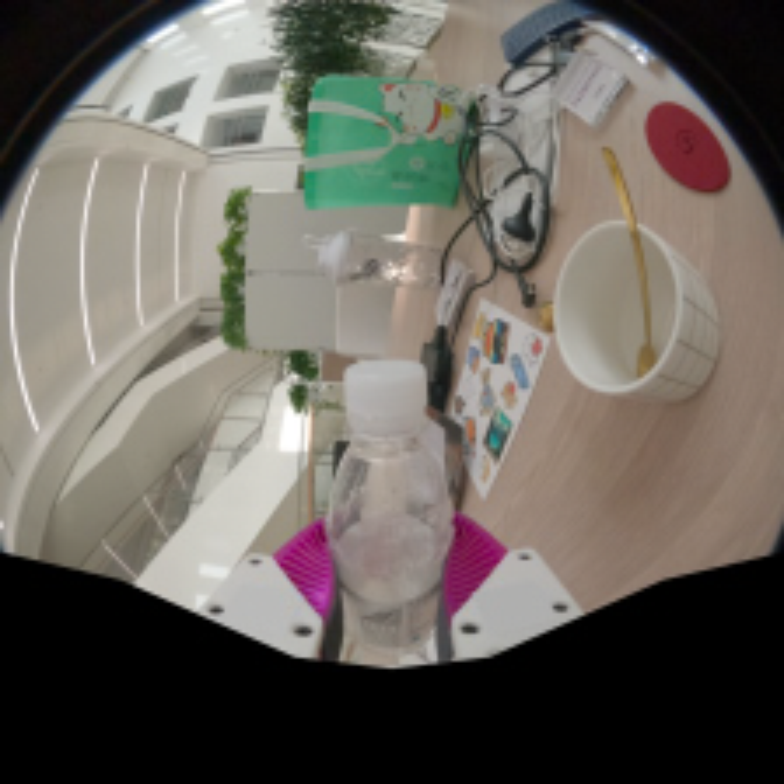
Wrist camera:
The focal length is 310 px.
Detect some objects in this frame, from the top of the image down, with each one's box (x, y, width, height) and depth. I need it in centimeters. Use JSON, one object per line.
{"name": "black power cable", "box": [441, 122, 109, 228], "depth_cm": 35.5}
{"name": "clear glass bottle", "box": [304, 231, 137, 56], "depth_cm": 42.2}
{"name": "sticker sheet", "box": [452, 301, 98, 196], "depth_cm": 32.2}

